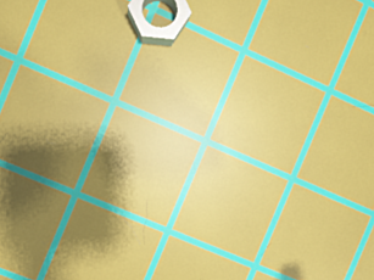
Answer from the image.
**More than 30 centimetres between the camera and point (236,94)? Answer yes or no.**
No.

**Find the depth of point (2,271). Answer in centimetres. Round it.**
Approx. 16 centimetres.

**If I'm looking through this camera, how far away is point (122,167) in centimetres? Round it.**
Approx. 17 centimetres.

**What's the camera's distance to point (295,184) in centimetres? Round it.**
Approx. 17 centimetres.

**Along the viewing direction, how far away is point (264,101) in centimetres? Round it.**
Approx. 17 centimetres.

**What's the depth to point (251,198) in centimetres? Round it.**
Approx. 17 centimetres.

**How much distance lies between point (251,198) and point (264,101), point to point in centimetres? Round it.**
Approx. 4 centimetres.

